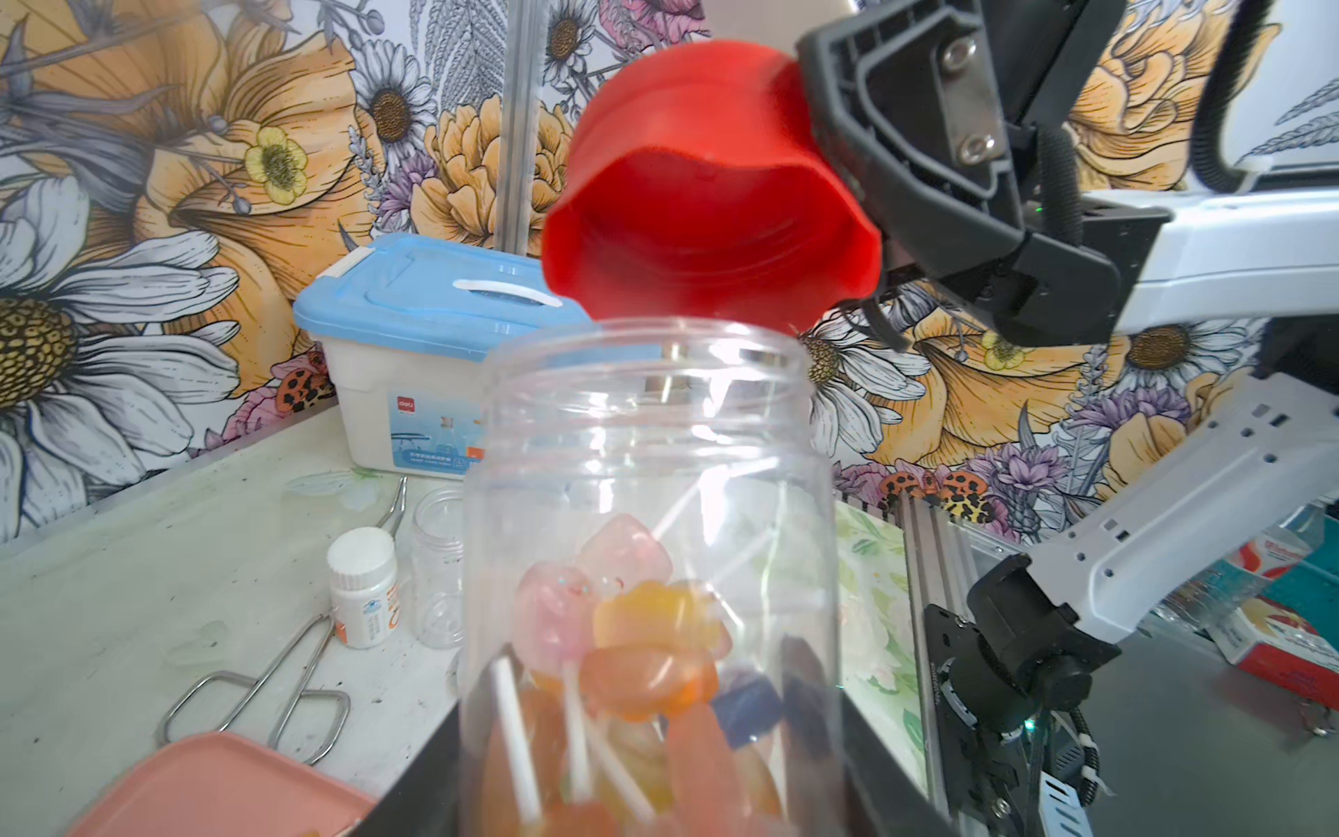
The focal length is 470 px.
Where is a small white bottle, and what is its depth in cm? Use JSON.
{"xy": [360, 556], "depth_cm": 33.6}
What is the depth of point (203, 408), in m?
0.485
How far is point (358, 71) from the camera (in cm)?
50.2
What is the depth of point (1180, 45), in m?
0.461
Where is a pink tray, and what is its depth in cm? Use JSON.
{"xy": [216, 786], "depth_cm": 28.0}
